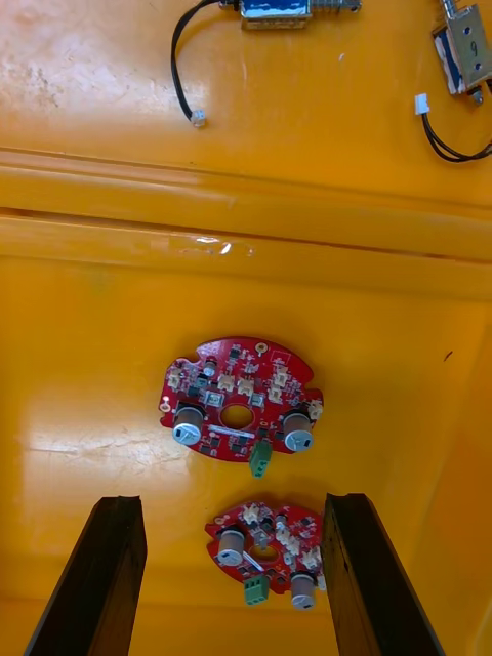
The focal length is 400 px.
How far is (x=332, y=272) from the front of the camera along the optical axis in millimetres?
152

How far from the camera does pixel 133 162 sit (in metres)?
0.198

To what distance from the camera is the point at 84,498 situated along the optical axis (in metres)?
0.267

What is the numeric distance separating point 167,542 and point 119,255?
0.730ft

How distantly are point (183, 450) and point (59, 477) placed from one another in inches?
3.33

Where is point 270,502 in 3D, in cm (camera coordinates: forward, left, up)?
(26.9, -2.3, -12.4)

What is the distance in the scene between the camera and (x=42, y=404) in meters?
0.242

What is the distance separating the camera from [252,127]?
195mm

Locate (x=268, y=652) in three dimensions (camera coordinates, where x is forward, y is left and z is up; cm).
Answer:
(27.9, -2.2, -23.4)

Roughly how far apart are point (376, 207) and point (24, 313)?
189 millimetres

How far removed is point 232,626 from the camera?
0.956 ft

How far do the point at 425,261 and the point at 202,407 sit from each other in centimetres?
14.4

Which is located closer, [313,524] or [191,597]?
[313,524]

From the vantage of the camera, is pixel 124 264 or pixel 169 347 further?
pixel 169 347

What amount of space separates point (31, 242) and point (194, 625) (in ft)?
0.961

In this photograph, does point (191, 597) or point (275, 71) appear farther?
point (191, 597)

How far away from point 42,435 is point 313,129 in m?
0.235

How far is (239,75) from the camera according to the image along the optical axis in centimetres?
18.7

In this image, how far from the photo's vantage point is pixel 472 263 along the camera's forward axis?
152 mm

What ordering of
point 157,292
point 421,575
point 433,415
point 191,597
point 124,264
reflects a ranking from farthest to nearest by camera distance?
point 191,597
point 421,575
point 433,415
point 157,292
point 124,264

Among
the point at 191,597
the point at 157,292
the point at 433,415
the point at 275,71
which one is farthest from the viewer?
the point at 191,597

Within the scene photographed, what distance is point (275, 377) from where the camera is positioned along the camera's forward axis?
22.0 centimetres

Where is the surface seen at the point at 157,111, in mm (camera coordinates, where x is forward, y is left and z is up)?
(191, 38, 99)
